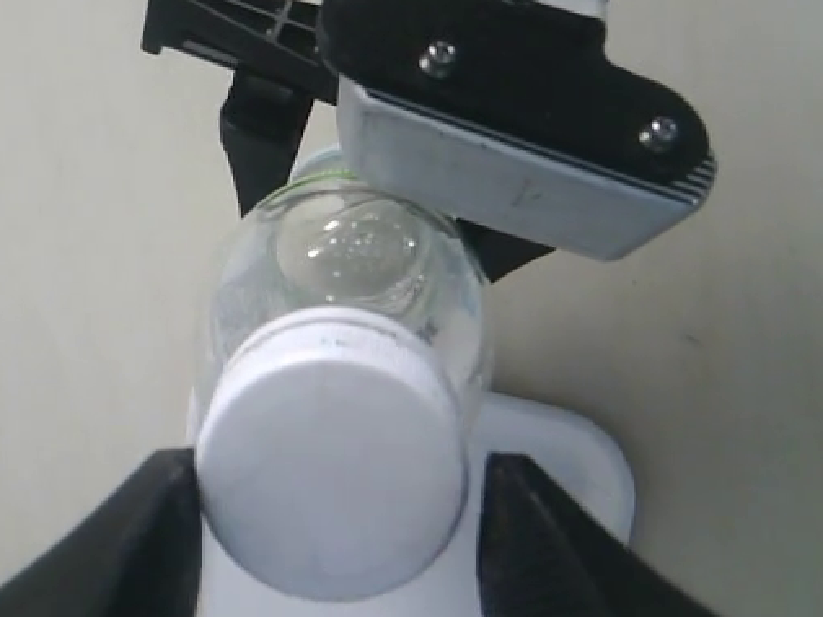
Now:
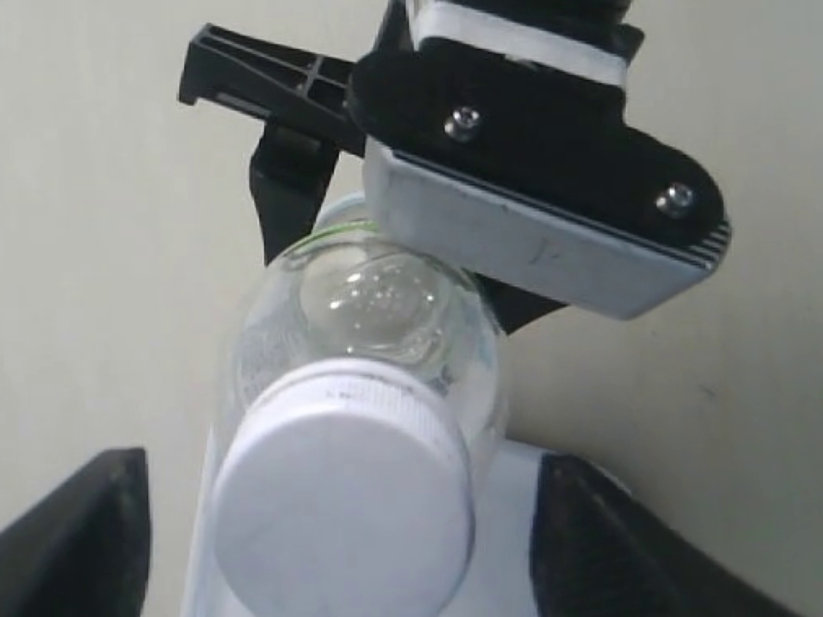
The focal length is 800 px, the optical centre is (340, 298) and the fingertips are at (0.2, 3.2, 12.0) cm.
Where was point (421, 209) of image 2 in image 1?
[398, 150]
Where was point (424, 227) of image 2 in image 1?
[402, 169]
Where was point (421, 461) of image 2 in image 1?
[412, 408]
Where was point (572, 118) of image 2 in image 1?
[551, 51]
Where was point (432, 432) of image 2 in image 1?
[423, 379]
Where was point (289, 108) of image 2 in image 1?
[258, 54]
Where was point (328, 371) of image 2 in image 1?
[313, 319]
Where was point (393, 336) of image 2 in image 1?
[374, 285]
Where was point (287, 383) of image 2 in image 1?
[271, 331]
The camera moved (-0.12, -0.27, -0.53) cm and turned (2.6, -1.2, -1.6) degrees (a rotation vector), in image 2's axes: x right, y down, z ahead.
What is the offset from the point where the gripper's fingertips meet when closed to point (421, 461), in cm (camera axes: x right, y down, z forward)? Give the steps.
Match in image 1: (412, 408)
Lens distortion: small, but the shift is too small to rely on once the turn is undone
Depth by eye ≈ 10.7 cm
Right of the camera = (x - centre x) * depth / focal length = (421 - 340) * 10.7 / 800 = 1.1 cm
Down from the camera = (y - centre y) * depth / focal length = (461 - 298) * 10.7 / 800 = 2.2 cm
Offset = (right, down, depth) - fingertips = (1.1, 2.2, 10.7) - (0.2, 3.2, 12.0) = (0.9, -1.0, -1.3) cm
Between the fingers? maybe
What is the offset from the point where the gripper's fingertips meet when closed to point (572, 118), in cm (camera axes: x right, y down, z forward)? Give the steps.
Match in image 1: (551, 51)
Lens distortion: small, but the shift is too small to rely on once the turn is undone
Depth by eye ≈ 14.9 cm
Right of the camera = (x - centre x) * depth / focal length = (572 - 340) * 14.9 / 800 = 4.3 cm
Down from the camera = (y - centre y) * depth / focal length = (118 - 298) * 14.9 / 800 = -3.4 cm
Offset = (right, down, depth) - fingertips = (4.3, -3.4, 14.9) - (0.2, 3.2, 12.0) = (4.1, -6.6, 2.9) cm
Between the fingers? no
